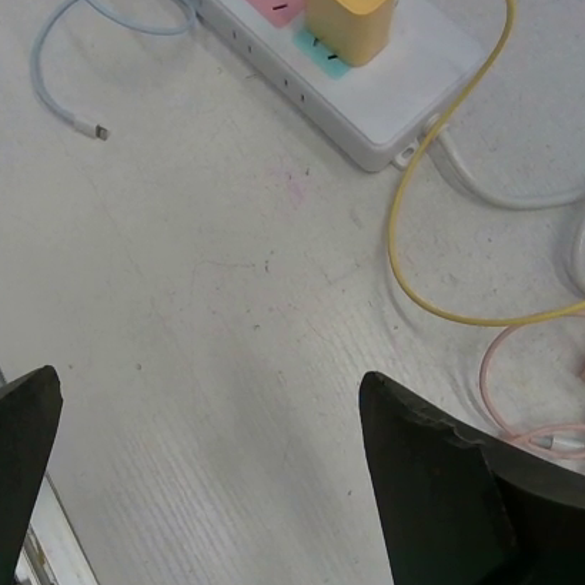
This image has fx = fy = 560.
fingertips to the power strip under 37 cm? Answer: yes
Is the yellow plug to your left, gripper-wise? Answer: no
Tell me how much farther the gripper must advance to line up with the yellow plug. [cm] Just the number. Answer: 18.1
